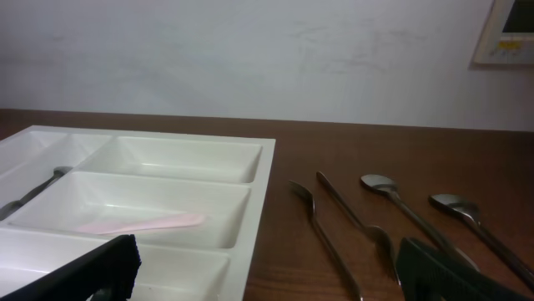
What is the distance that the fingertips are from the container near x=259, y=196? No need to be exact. The container near x=259, y=196 lies roughly 8in from the fingertips.
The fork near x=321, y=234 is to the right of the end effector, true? Yep.
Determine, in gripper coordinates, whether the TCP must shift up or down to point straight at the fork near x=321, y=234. Go down.
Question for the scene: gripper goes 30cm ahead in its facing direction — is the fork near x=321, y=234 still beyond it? Nope.
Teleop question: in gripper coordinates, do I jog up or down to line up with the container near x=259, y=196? The gripper should go down.
